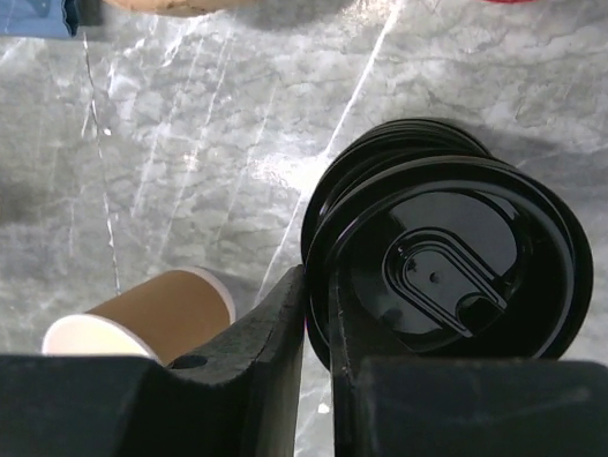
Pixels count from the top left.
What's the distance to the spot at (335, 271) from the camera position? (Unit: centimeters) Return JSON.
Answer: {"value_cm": 14.1}
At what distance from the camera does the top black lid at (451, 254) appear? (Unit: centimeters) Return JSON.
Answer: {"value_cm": 14.1}
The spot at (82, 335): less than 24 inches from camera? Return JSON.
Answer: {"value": true}
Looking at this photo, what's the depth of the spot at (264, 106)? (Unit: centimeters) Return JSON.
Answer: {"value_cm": 26.2}
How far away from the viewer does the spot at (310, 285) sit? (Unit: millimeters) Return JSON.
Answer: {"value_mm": 142}
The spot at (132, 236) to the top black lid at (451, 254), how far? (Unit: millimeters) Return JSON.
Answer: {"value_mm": 259}
